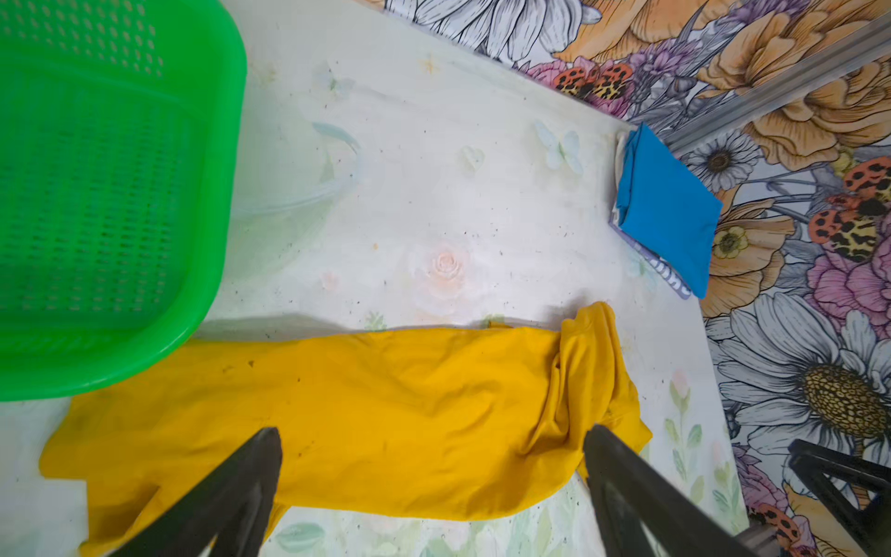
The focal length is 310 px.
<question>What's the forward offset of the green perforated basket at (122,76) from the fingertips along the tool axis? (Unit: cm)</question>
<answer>about 24.3 cm</answer>
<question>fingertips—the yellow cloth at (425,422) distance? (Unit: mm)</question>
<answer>about 236 mm</answer>
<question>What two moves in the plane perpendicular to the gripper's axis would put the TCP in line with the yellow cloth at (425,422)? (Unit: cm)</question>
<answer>left by 0.7 cm, down by 18.0 cm</answer>
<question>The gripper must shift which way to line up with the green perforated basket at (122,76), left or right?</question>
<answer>left</answer>
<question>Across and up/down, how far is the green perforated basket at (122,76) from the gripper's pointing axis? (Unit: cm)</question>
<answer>left by 25.8 cm, up by 10.5 cm</answer>
